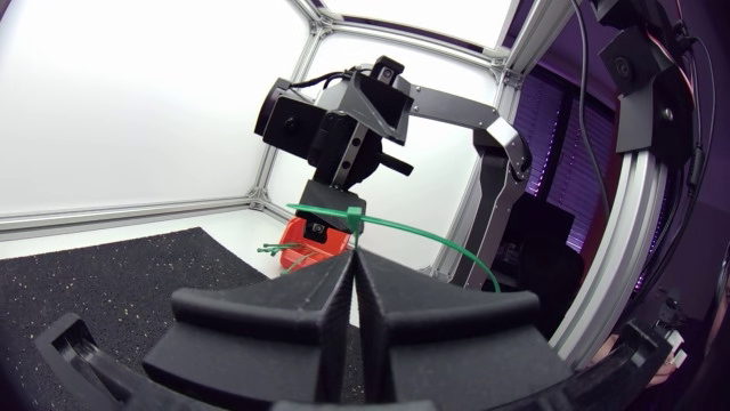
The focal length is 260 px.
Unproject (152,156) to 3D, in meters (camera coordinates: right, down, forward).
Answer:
(-0.513, -0.074, 0.508)

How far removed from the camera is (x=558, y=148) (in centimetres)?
195.6

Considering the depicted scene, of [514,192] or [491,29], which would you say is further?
[491,29]

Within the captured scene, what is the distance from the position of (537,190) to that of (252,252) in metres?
2.628

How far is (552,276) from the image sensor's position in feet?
3.410

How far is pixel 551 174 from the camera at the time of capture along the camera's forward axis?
78.55 inches

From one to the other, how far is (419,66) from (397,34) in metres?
0.143

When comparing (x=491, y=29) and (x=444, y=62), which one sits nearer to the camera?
(x=491, y=29)

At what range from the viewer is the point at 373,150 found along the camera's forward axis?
0.214m

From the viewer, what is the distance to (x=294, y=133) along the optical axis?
0.212 metres

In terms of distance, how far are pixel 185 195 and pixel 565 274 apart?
1.771 metres

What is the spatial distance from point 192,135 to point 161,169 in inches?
5.17

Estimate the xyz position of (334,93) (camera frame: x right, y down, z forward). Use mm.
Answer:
(-21, -100, 264)

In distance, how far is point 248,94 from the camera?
0.749m

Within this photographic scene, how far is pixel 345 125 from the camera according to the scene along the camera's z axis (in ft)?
0.653

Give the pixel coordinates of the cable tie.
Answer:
(434, 238)

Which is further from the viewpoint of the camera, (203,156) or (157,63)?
(203,156)

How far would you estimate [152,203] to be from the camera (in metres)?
0.534
